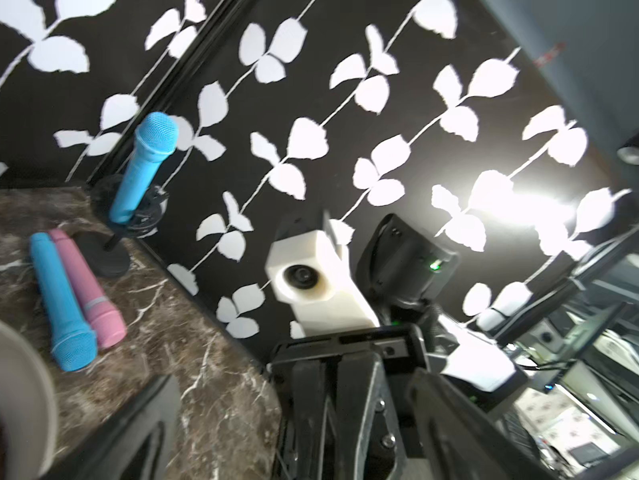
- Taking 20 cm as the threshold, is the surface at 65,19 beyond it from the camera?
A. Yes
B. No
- A
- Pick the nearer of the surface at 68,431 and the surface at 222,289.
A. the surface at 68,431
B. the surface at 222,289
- A
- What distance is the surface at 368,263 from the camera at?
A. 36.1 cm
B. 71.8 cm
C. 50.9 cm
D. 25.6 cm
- D
